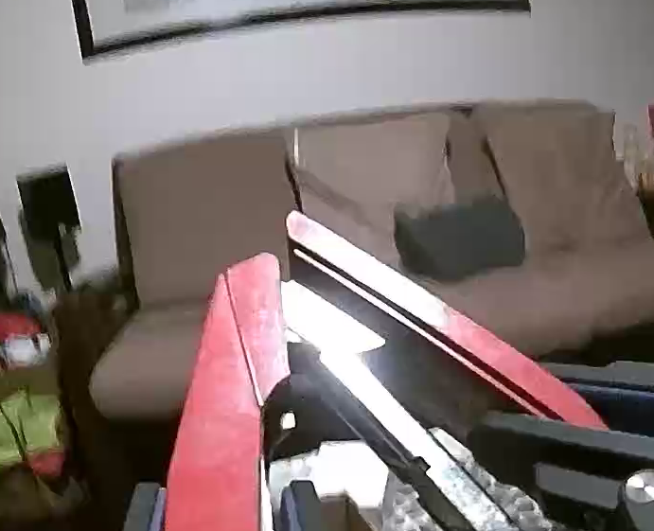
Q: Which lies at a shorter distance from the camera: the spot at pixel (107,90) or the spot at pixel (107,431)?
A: The spot at pixel (107,431)
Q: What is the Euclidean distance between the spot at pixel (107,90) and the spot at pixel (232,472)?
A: ~2.01 metres
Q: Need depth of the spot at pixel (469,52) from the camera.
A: ~2.07 metres
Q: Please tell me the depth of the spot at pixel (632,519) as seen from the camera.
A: ~0.07 metres
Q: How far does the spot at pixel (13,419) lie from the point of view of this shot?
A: ~1.27 metres
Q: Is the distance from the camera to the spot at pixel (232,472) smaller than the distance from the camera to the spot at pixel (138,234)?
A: Yes
